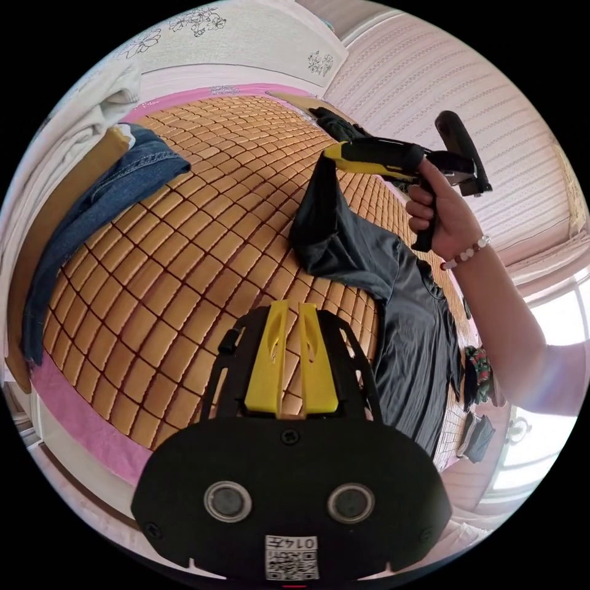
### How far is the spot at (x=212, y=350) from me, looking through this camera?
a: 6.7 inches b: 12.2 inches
a

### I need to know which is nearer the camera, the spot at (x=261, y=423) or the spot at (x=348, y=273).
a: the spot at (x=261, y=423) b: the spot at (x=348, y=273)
a

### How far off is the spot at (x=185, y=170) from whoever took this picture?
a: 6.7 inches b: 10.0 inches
a

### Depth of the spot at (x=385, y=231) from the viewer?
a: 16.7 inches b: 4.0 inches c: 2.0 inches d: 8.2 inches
a

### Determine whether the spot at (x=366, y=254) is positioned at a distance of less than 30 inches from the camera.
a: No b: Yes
b

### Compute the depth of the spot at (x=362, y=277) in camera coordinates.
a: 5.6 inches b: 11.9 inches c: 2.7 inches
b

